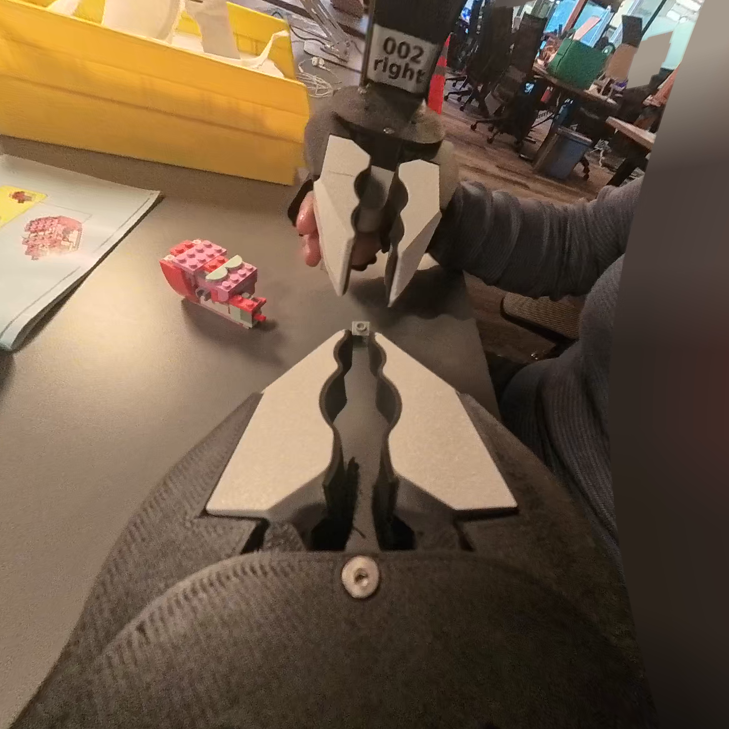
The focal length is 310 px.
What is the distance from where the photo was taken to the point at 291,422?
8.5 centimetres

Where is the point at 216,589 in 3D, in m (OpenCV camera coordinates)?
(-0.023, 0.035, 0.048)

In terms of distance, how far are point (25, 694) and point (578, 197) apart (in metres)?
4.37

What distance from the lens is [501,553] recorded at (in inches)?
2.23

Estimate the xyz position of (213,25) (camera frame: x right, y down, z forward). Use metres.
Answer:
(-0.157, -0.353, 0.324)

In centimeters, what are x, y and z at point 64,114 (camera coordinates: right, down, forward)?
(-26.8, -22.3, 27.8)

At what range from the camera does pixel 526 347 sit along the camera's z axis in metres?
1.40

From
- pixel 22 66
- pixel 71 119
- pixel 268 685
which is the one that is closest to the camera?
pixel 268 685

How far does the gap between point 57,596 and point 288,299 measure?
0.20 meters

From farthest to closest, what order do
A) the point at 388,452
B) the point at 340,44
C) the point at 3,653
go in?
the point at 340,44
the point at 3,653
the point at 388,452

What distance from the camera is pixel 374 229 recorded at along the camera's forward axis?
0.738 ft

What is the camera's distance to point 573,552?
57 millimetres

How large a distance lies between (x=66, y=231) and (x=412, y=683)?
33.3 centimetres

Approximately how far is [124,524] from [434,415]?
14.9 cm

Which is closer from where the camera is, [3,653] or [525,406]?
[3,653]

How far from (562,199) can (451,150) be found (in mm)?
3769

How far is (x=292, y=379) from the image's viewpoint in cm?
10.1

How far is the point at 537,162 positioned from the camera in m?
3.36

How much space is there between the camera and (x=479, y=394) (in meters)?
0.25

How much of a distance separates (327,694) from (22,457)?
186 mm

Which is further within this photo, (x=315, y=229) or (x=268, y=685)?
(x=315, y=229)

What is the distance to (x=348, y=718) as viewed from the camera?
3.7 centimetres

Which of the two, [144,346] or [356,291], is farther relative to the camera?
[356,291]
